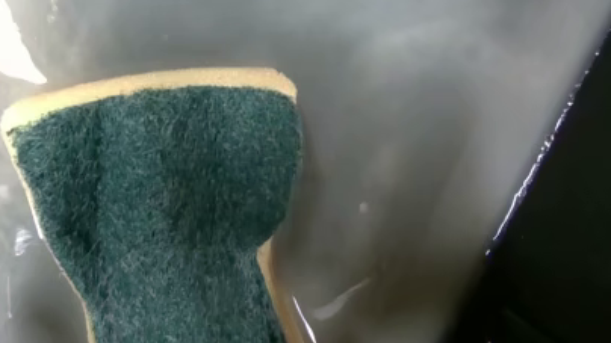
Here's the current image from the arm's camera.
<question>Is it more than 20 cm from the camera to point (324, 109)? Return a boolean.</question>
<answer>false</answer>
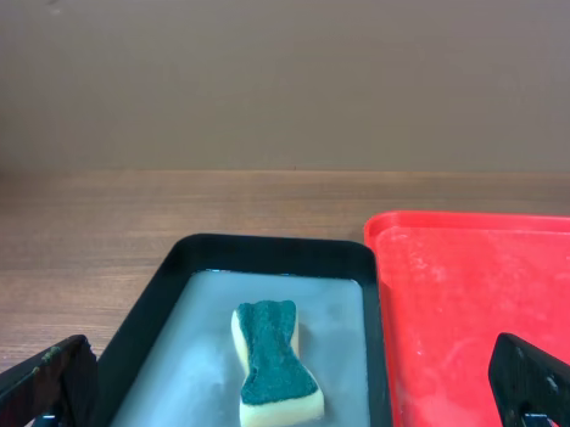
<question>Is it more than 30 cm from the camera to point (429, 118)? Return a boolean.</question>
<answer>true</answer>
